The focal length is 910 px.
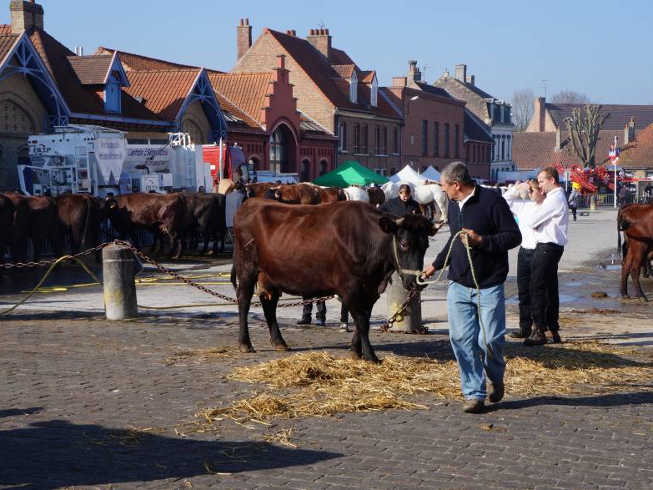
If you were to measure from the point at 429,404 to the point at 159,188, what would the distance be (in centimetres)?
2292

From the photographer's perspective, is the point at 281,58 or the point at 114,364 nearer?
the point at 114,364

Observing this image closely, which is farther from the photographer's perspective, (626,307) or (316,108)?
(316,108)

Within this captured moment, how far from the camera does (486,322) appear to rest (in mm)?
7578

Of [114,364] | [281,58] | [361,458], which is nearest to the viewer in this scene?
[361,458]

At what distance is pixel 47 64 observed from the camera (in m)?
34.0

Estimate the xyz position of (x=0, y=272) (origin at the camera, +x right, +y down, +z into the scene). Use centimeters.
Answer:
(-694, 59, 1943)

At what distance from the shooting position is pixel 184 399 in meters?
8.19

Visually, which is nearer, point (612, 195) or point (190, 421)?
point (190, 421)

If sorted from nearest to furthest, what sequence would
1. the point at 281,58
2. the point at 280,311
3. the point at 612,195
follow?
the point at 280,311 < the point at 281,58 < the point at 612,195

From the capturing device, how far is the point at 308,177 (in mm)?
52851

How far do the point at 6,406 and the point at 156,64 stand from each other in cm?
4323

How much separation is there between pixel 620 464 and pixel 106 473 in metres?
3.52

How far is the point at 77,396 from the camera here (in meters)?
8.33

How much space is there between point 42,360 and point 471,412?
508 cm

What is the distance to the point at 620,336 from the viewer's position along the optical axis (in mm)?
11954

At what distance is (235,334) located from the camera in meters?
12.1

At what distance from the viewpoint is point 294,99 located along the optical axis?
5039cm

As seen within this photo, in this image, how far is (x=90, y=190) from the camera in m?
26.9

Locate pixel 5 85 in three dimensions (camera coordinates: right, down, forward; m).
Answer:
(-10.18, -5.05, 28.94)

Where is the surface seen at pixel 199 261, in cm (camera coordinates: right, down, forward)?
(-327, 43, 2355)

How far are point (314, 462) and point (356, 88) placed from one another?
2142 inches

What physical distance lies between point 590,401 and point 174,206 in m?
18.0
